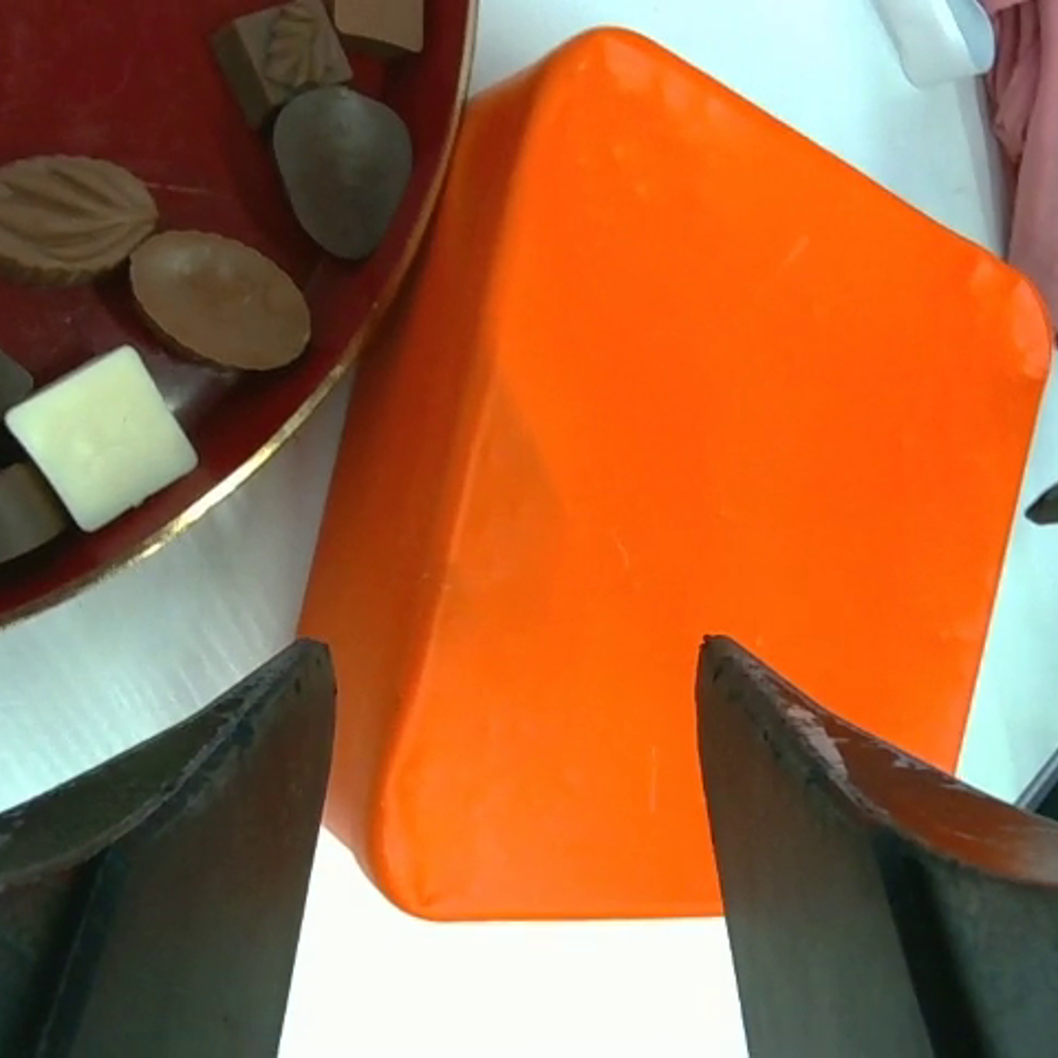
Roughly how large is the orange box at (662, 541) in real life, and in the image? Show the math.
True size ≈ 18.2 cm
Endpoints: (576, 915), (762, 112)
Size in pixels = √((762 - 576)² + (915 - 112)²) = 824 px
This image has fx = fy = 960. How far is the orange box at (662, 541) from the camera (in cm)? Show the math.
Depth = focal length · true size / size in pixels = 960 · 18.2 / 824 = 21.2 cm
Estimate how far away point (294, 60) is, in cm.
19.6
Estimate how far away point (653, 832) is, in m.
0.217
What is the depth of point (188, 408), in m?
0.201
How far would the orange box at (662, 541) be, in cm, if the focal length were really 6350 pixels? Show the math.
Depth = focal length · true size / size in pixels = 6350 · 18.2 / 824 = 140.3 cm
